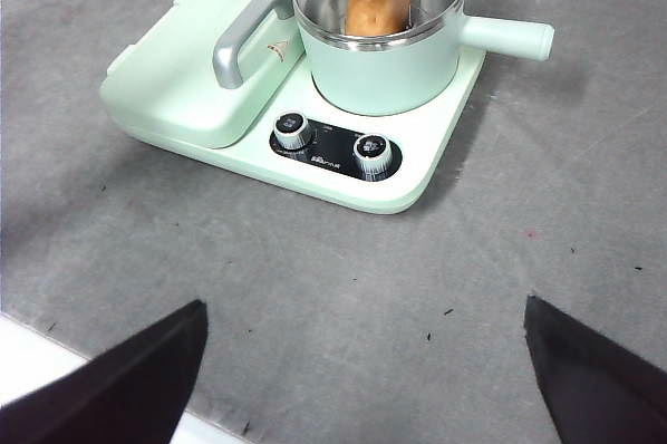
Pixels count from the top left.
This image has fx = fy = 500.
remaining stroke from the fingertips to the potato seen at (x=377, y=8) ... 38 centimeters
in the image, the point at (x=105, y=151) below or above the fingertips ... above
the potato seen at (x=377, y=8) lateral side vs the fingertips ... right
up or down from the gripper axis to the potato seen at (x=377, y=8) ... up
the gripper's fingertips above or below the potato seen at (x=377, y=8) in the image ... below
